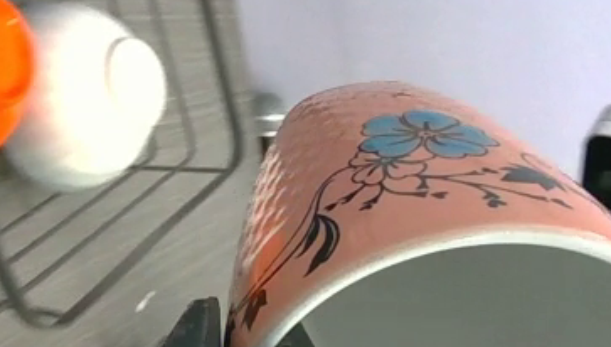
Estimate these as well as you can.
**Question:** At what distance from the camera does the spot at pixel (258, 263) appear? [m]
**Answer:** Depth: 0.125 m.

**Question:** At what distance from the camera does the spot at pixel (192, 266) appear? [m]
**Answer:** Depth: 0.657 m.

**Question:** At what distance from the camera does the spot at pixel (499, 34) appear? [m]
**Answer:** Depth: 0.773 m.

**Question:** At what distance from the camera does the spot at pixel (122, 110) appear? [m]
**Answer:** Depth: 0.419 m.

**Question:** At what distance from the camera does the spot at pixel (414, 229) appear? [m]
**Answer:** Depth: 0.107 m.

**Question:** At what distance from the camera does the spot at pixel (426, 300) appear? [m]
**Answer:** Depth: 0.162 m.

